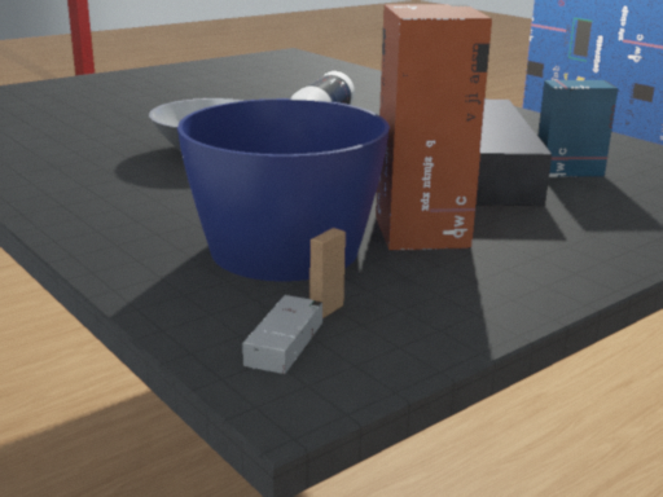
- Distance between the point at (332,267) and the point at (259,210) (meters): 0.07 m
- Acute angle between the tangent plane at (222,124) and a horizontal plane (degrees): 82°
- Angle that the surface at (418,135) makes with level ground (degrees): 90°
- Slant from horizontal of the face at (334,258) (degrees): 90°
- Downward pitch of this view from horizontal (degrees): 24°
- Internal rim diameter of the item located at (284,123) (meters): 0.17 m
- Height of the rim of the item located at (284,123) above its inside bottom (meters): 0.11 m
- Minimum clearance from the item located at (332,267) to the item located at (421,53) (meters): 0.11 m
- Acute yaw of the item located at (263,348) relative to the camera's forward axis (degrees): 18°
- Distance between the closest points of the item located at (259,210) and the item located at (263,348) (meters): 0.05 m
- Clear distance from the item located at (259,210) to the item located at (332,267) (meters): 0.03 m
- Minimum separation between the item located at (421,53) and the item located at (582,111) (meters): 0.17 m
